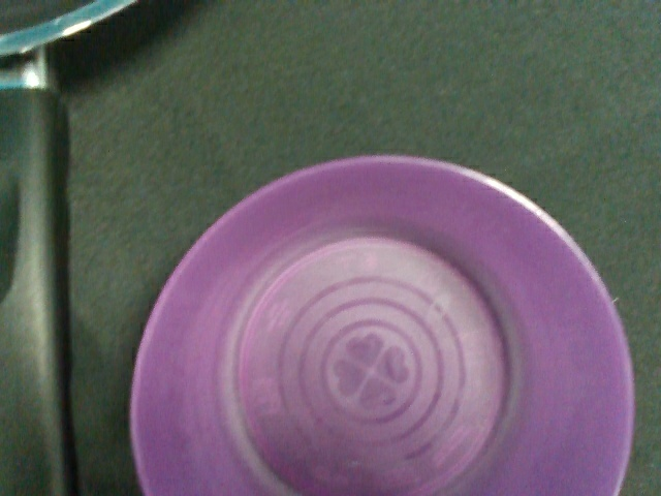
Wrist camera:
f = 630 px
the pan handle range from camera: 5.8 inches
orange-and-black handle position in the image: orange-and-black handle not visible
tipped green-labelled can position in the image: no tipped green-labelled can in view
the spot at pixel x=365, y=116 z-depth: 7.8 inches
the spot at pixel x=224, y=66 distance from viewpoint: 7.8 inches
